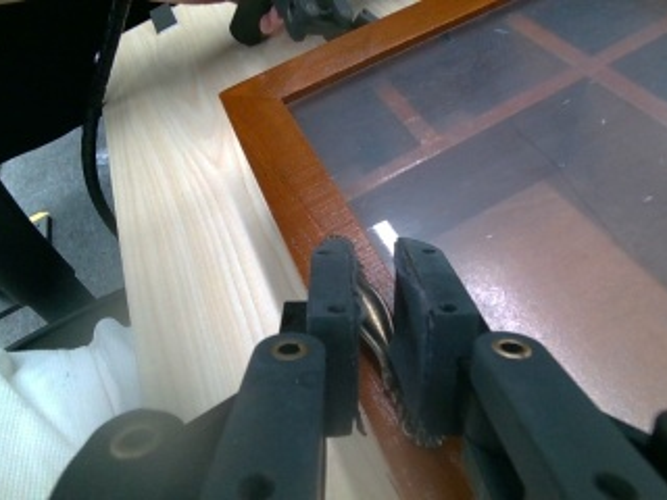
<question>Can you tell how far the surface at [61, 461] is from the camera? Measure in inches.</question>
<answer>9.9</answer>
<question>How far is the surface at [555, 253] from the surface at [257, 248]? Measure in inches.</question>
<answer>5.4</answer>
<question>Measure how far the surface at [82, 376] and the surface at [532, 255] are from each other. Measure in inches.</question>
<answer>11.3</answer>
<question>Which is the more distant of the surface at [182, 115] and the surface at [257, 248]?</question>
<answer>surface at [182, 115]</answer>
